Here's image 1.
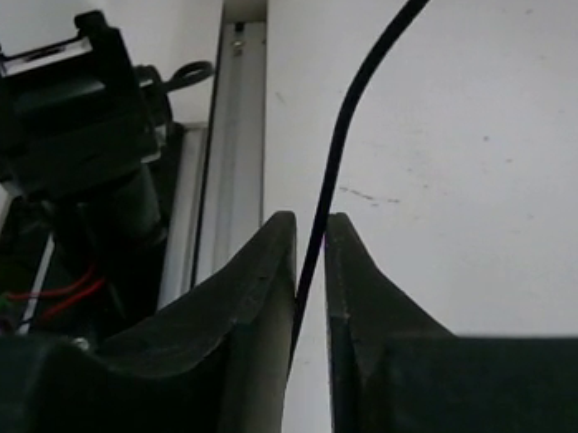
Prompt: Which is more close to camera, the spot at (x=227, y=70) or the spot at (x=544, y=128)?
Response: spot at (x=544, y=128)

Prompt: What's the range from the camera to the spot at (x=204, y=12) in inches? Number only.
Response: 22.8

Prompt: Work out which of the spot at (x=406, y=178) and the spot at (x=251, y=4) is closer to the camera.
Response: spot at (x=406, y=178)

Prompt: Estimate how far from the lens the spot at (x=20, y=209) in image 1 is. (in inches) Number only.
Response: 17.4

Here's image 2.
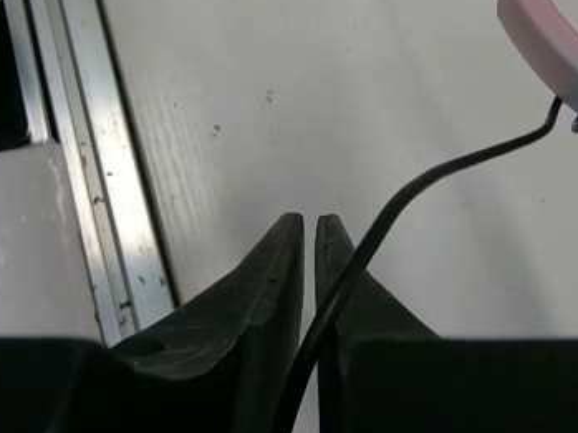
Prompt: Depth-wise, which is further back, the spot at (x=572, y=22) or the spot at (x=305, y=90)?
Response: spot at (x=572, y=22)

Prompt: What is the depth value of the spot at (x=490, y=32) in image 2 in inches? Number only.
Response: 18.0

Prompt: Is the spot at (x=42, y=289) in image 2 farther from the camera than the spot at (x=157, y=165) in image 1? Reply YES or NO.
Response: NO

